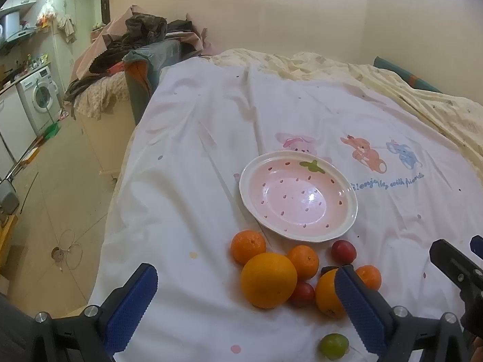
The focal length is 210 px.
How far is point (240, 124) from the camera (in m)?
0.466
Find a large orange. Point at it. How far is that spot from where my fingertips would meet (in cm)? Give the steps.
Where the fingertips would meet: pixel (244, 261), depth ≈ 13.1 cm
Large orange: pixel (269, 276), depth ≈ 20.4 cm
Ahead = object depth - fingertip depth = 20.4 - 13.1 = 7.3 cm
Right of the fingertips ≈ 2.5 cm
Down from the fingertips ≈ 3.6 cm
Straight-line distance = √(ahead² + right² + down²) = √(7.3² + 2.5² + 3.6²) = 8.5 cm
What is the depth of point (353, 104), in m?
0.639
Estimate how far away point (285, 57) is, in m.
0.945
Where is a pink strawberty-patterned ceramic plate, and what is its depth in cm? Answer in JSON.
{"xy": [296, 194], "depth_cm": 35.6}
